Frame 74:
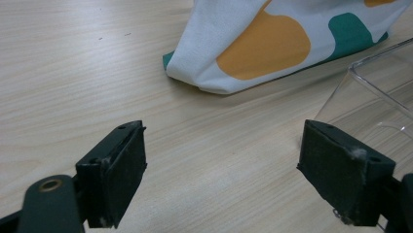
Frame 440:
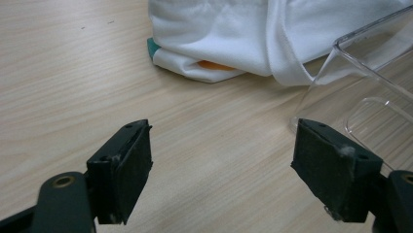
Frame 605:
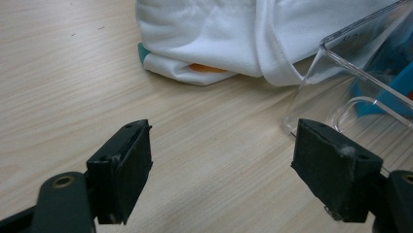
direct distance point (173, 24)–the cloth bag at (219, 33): 0.042 m
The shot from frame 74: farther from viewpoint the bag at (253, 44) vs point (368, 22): point (368, 22)
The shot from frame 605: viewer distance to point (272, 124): 0.188 m
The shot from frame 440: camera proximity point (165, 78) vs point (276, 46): point (276, 46)
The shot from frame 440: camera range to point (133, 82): 0.205 m
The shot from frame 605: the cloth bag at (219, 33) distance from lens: 0.192 m
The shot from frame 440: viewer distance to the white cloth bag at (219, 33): 0.193 m
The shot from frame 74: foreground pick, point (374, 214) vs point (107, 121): point (374, 214)
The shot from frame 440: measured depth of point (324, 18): 0.191 m
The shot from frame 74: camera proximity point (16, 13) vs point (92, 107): point (92, 107)
